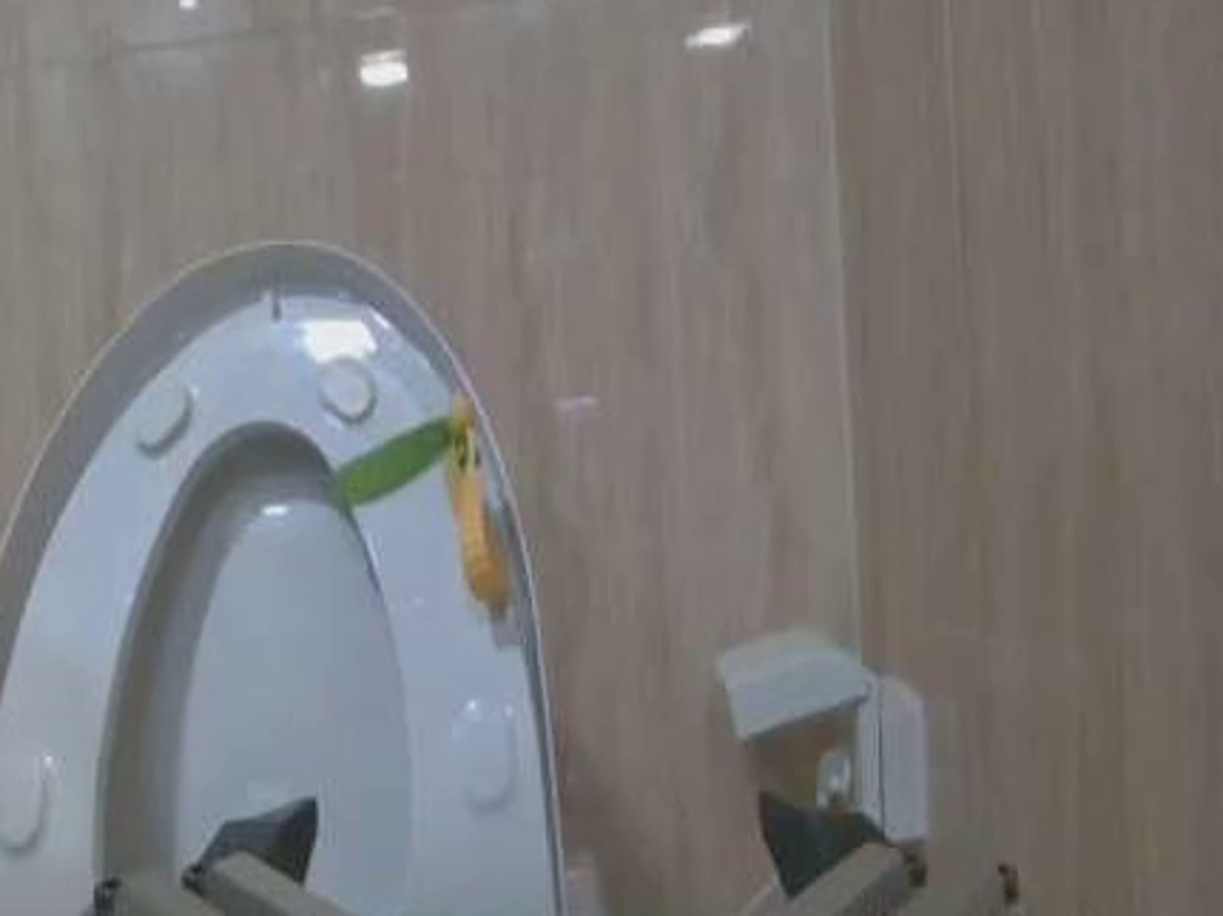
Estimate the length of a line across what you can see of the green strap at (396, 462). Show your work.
Actual span ≈ 7.8 cm
Edges: (343, 494), (451, 430)
Apparent span = sqrt((451 - 343)^2 + (494 - 430)^2) = 126 px
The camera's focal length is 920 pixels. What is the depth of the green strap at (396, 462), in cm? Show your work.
Depth = focal length * actual span / apparent span = 920 * 7.8 / 126 = 57.0 cm
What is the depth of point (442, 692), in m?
0.56
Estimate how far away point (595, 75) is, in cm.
88.6
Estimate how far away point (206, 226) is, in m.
0.91
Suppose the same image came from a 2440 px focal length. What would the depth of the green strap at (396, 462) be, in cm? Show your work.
Depth = focal length * actual span / apparent span = 2440 * 7.8 / 126 = 151.0 cm
